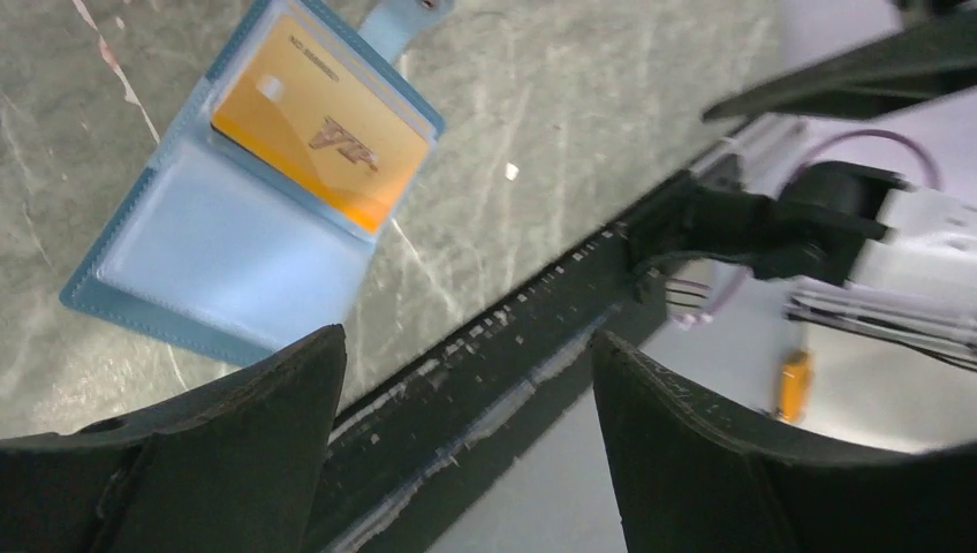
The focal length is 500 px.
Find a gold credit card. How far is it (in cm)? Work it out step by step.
Location: (303, 115)
Endpoints: (245, 67), (408, 180)
Span in pixels = √((408 - 245)² + (180 - 67)²) = 198 px
Real span ≈ 8.4 cm
Distance from the camera = focal length × real span / span in pixels = 500 × 8.4 / 198 = 21.2 cm
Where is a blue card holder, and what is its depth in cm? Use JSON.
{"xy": [225, 264], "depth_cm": 19.8}
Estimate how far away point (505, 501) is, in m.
0.366
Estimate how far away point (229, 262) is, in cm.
19.9
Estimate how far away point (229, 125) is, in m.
0.195
